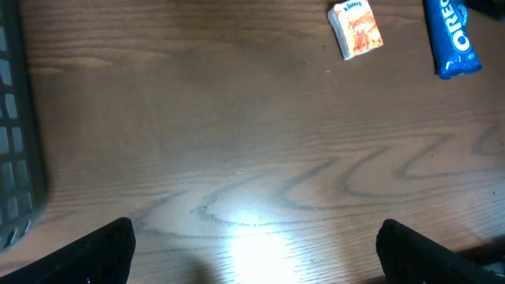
fingers to the blue packet @ (454, 54) forward along the gripper's pointing direction (inches) = 12.5
vertical aim offset for the blue packet @ (454, 54), gripper frame (inches; positive means up) = 1.0
the orange packet @ (351, 18) side-to-side offset from the jaws (inches; positive means right) = 5.1
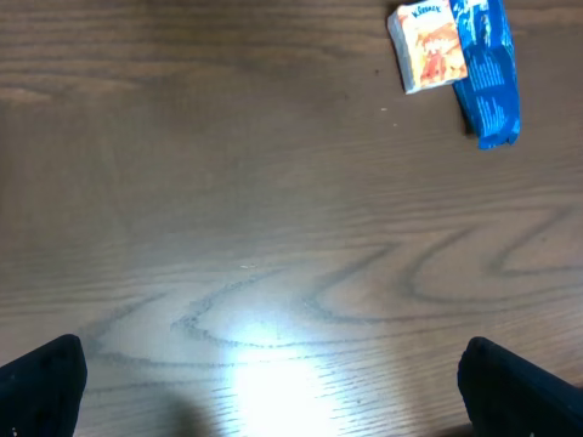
fingers to the blue packet forward along the gripper's pointing direction (inches) = 11.7
vertical aim offset for the blue packet, gripper frame (inches; positive means up) = 0.8
the blue packet side-to-side offset from the jaws (inches; count right as positive) = 7.7
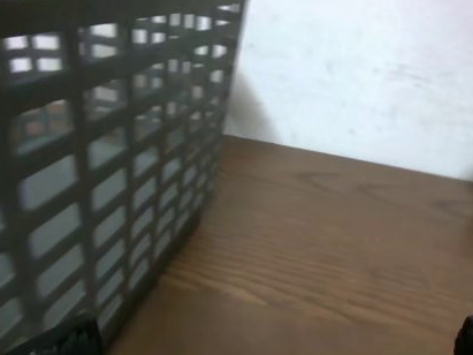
fingers to the basket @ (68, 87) forward along the gripper's pointing direction (inches) = 2.8
vertical aim offset for the basket, gripper frame (inches; count up as positive) = 2.0
the basket side-to-side offset from the jaws (inches; positive means right) = -3.0
